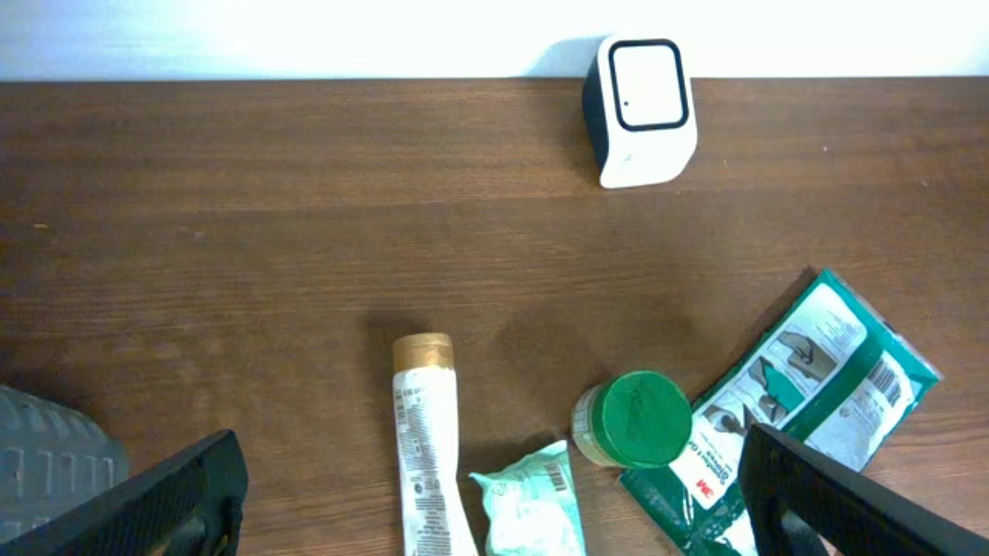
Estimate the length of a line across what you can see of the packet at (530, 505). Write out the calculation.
Actual size ≈ 6.6 cm
Edge pixels: (487, 513), (575, 497)
Size in the image = √((575 − 487)² + (513 − 497)²) = 89 px
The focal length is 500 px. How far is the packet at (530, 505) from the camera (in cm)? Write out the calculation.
Depth = focal length × actual size / size in the image = 500 × 6.6 / 89 = 37.1 cm
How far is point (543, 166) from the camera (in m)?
0.512
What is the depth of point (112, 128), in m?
0.466
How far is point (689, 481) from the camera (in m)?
0.408
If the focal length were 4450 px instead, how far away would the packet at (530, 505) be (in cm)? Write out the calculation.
Depth = focal length × actual size / size in the image = 4450 × 6.6 / 89 = 330.0 cm
